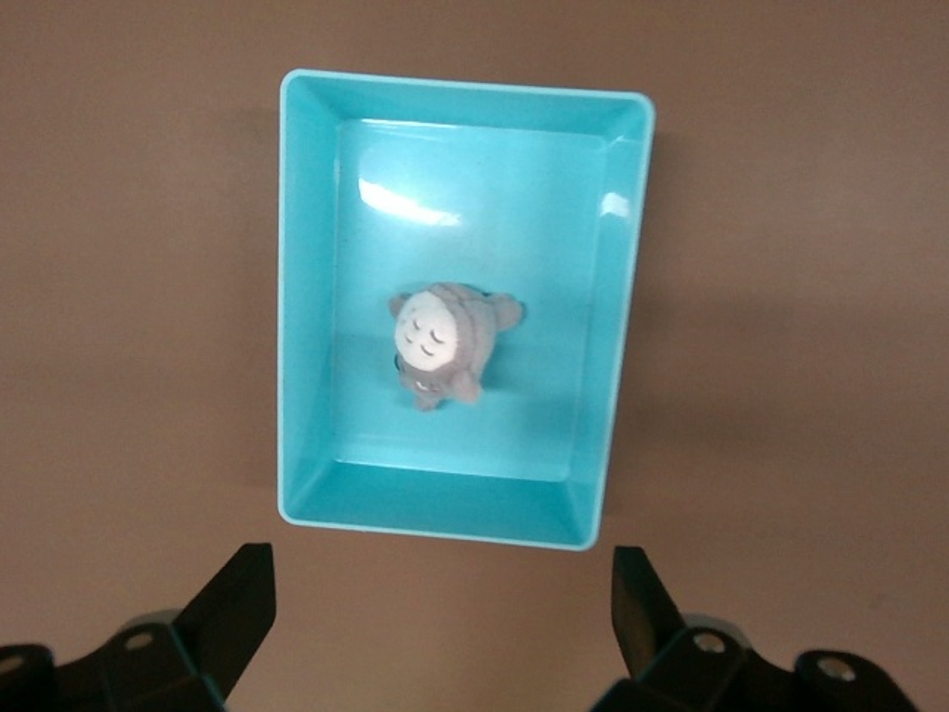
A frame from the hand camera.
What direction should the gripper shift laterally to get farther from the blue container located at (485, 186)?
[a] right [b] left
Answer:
[b]
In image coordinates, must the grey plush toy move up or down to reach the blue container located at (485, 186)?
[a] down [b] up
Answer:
[b]
